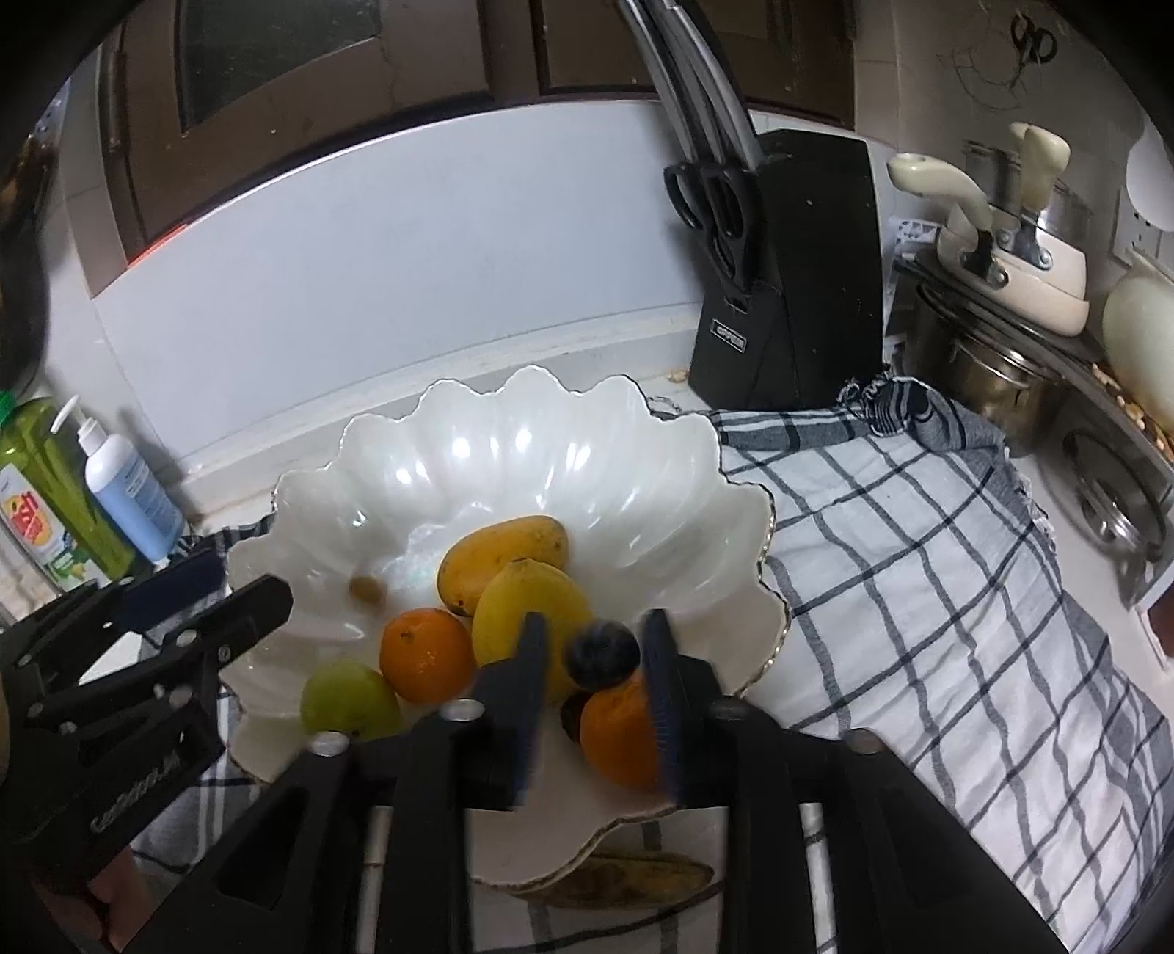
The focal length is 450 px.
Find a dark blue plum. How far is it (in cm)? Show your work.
Location: (602, 654)
Opposite edges: (593, 623), (611, 687)
Size in pixels = sqrt((611 - 593)^2 + (687 - 623)^2) = 66 px
True size ≈ 1.8 cm
Depth = focal length * true size / size in pixels = 450 * 1.8 / 66 = 12.3 cm
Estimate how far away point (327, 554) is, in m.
0.25
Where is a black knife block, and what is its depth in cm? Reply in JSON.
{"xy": [786, 294], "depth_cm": 25.4}
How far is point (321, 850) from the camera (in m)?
0.04
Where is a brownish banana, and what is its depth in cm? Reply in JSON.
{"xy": [624, 878], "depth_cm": 12.8}
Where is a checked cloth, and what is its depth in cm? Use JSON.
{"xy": [918, 588], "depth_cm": 22.5}
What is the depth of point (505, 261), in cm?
30.4
